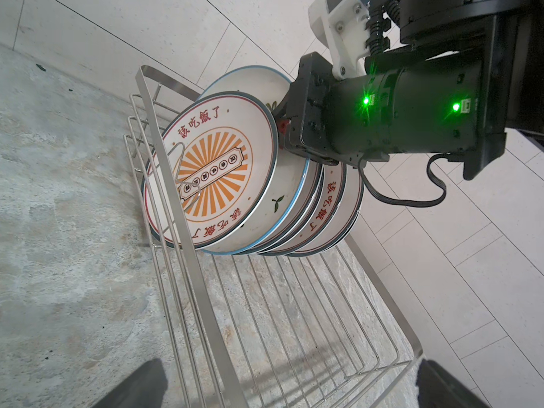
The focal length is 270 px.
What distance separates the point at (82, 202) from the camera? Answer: 297 millimeters.
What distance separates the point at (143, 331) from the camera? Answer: 247 millimeters.
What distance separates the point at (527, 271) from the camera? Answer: 568 millimeters.
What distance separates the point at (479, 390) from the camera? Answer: 583 millimeters.
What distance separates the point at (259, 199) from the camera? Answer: 260 millimeters.
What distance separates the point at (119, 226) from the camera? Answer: 306 millimeters.
